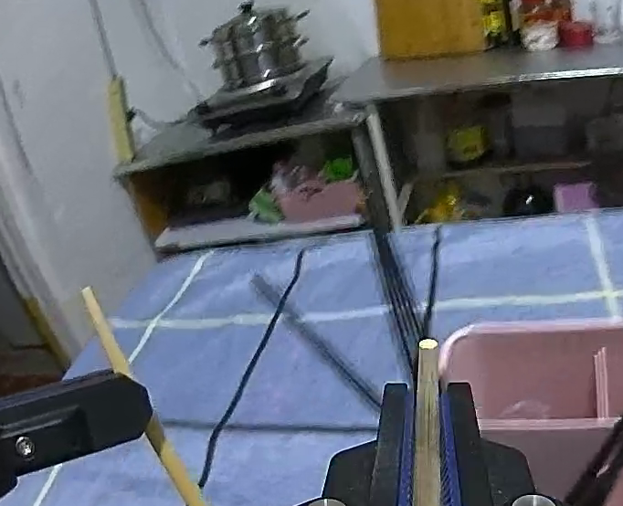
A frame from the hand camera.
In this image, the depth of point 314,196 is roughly 4.5 feet.
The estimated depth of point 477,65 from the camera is 4.3 feet.
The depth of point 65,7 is 4.3 feet.
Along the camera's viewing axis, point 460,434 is 0.3 feet out.
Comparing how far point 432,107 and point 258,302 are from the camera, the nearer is point 258,302.
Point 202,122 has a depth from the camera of 4.7 feet.
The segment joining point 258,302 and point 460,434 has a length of 1.7 feet.
